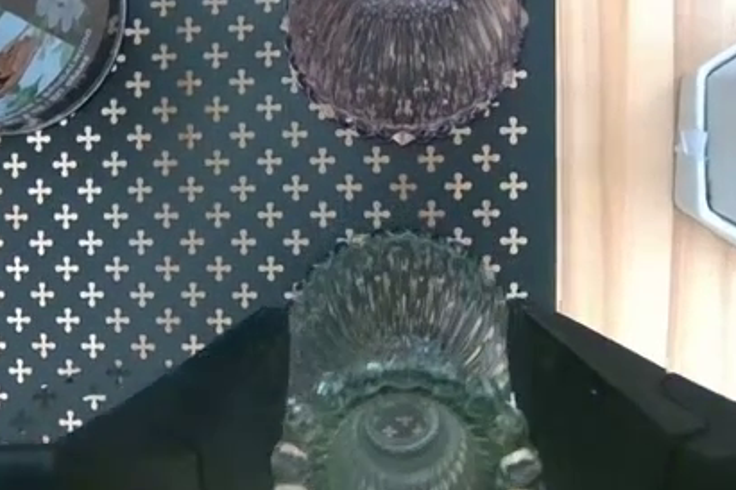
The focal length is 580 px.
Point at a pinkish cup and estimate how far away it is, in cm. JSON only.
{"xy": [405, 11], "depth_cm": 12.0}
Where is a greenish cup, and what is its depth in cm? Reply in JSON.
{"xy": [398, 369], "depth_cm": 8.8}
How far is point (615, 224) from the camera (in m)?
0.301
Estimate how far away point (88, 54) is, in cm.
16.2
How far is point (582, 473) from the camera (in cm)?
8.0
